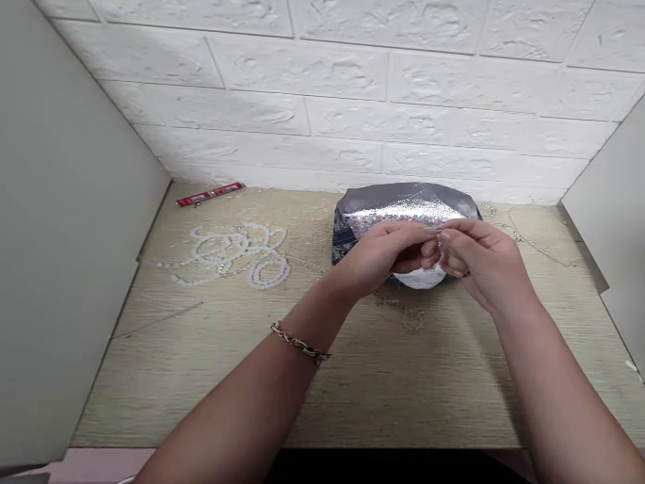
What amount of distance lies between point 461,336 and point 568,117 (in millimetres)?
384

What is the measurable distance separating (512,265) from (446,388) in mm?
174

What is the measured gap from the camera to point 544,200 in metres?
0.440

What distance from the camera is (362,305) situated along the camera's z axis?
36.1cm

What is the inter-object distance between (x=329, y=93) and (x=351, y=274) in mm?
298

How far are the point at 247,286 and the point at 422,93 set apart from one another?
1.219ft

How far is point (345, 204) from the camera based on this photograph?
1.560 feet

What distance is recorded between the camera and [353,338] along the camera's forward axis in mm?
338

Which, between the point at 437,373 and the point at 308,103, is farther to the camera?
the point at 308,103

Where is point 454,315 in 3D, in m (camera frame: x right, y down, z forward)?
(0.148, 0.112, 0.335)

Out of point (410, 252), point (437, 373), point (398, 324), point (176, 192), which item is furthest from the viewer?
point (176, 192)

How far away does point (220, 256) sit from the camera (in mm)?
442

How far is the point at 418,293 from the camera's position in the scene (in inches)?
14.12

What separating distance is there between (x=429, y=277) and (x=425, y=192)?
202mm

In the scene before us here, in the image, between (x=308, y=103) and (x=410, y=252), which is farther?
(x=308, y=103)

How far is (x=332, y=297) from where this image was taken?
245 mm

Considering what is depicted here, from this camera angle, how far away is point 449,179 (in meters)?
0.441

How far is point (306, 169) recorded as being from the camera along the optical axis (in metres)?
0.492

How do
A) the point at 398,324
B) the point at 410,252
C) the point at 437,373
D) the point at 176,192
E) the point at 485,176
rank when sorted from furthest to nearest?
the point at 176,192 → the point at 485,176 → the point at 398,324 → the point at 437,373 → the point at 410,252

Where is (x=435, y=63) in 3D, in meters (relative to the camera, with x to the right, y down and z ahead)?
(0.120, -0.265, 0.286)

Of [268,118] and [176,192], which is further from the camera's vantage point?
[176,192]

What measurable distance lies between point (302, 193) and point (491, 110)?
0.340 m

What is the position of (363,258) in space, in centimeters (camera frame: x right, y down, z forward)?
(3.1, 1.7, 23.4)
